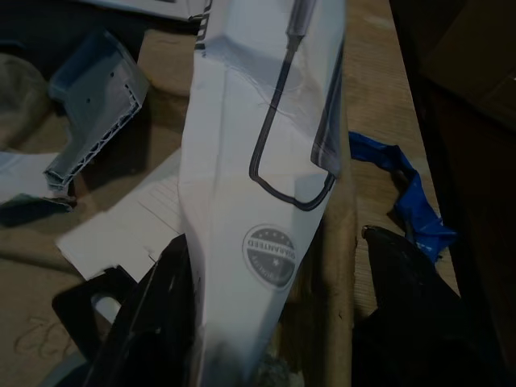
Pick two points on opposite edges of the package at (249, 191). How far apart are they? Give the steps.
Actual size ≈ 4.1 cm
Edges: (179, 190), (329, 194)
Apparent size = √((329 − 179)² + (194 − 190)²) = 150 px
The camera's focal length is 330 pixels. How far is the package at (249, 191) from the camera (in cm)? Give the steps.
Depth = focal length × actual size / apparent size = 330 × 4.1 / 150 = 9.0 cm
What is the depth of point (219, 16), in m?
0.106
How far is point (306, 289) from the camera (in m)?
0.107
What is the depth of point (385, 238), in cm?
9.4
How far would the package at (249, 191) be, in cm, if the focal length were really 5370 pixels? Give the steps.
Depth = focal length × actual size / apparent size = 5370 × 4.1 / 150 = 146.8 cm
